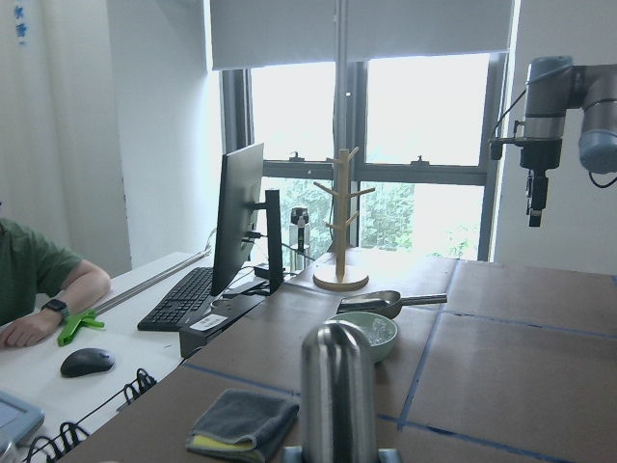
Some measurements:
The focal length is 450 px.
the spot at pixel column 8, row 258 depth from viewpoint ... 120.9 cm
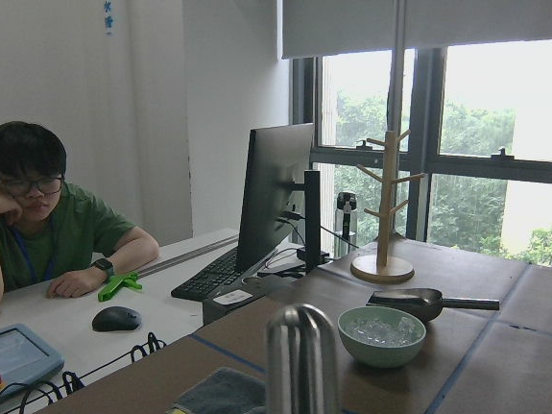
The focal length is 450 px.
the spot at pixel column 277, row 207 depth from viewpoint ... 113.6 cm
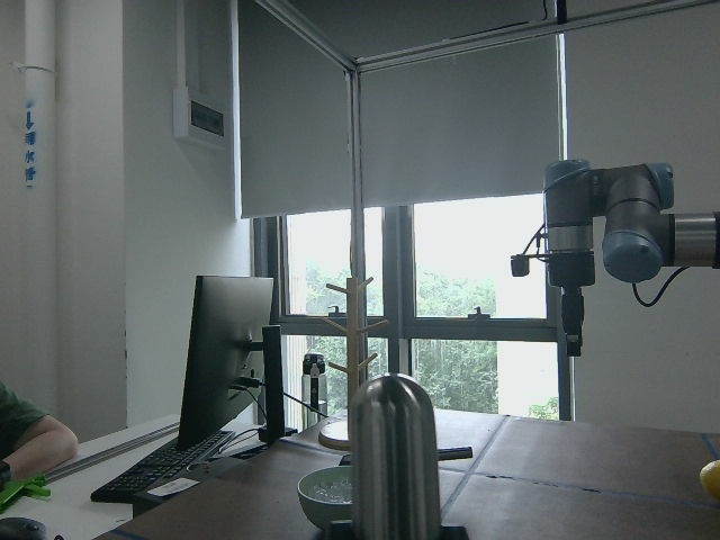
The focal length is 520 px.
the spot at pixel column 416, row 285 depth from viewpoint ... 257.0 cm
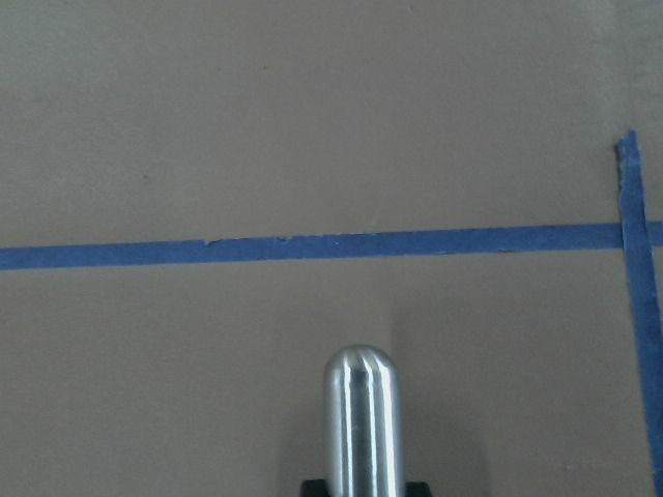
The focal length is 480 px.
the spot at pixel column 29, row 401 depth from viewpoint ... 20.0 cm
